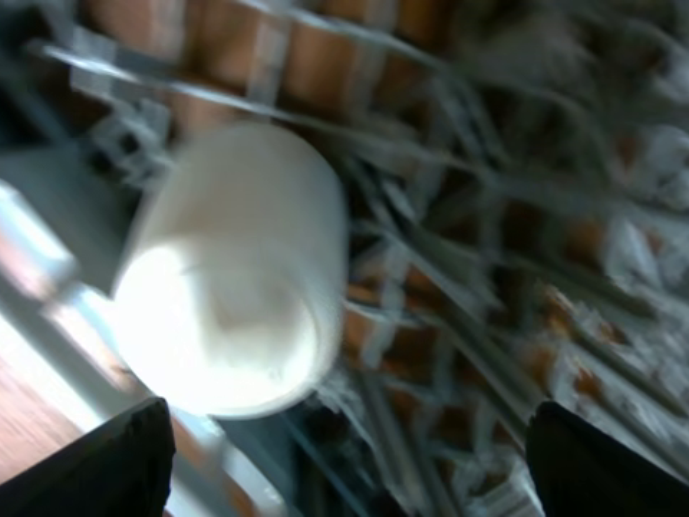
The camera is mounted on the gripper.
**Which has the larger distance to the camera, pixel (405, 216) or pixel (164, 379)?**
pixel (405, 216)

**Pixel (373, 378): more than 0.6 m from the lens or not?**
no

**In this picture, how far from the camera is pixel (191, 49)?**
0.179 m

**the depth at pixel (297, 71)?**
0.187 m

